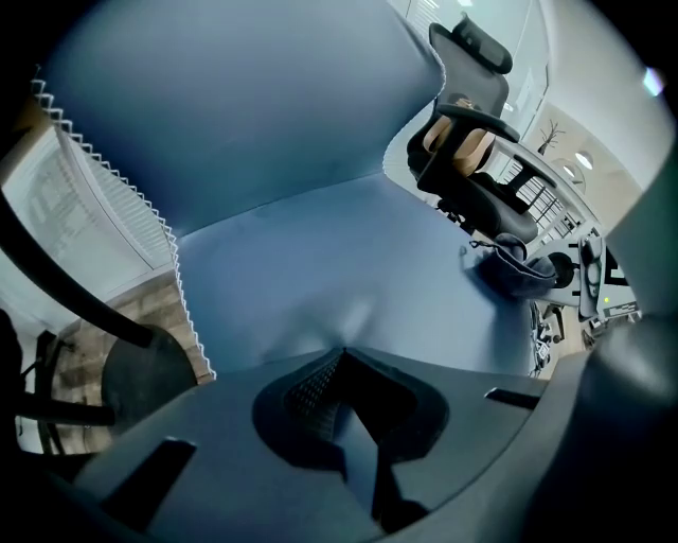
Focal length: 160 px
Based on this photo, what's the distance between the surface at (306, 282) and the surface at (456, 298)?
Around 155 millimetres.
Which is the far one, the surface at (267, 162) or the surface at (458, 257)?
Looks like the surface at (458, 257).
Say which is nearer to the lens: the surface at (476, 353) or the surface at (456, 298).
Pretty sure it's the surface at (476, 353).
